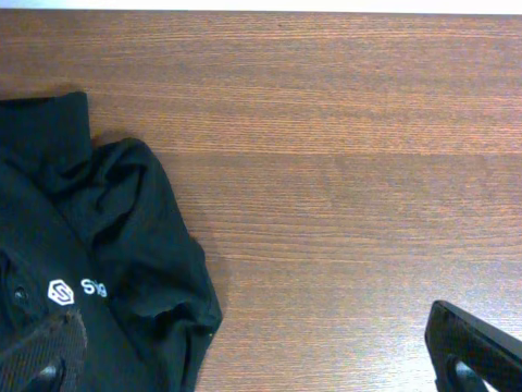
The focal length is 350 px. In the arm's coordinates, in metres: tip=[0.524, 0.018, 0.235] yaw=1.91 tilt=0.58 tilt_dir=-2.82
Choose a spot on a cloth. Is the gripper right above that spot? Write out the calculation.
Cloth: at (97, 252)
Spot straight below the gripper: (254, 264)
Error right in the image: about -0.131 m
Error up in the image: about 0.011 m
Image right, in the arm's axes = (cos(yaw), sin(yaw)) = (cos(1.91), sin(1.91)) = (-0.333, 0.943)
Image up, in the arm's axes = (-sin(yaw), cos(yaw)) = (-0.943, -0.333)
Move = error right * image right + error up * image up = -0.131 * (-0.333, 0.943) + 0.011 * (-0.943, -0.333) = (0.033, -0.127) m
New position = tip + move = (0.524, 0.018) + (0.033, -0.127) = (0.557, -0.109) m
Distance to move = sqrt(0.033^2 + (-0.127)^2) = 0.131 m
Lined up (within 0.02 m)? 0.131 >= 0.02, so no
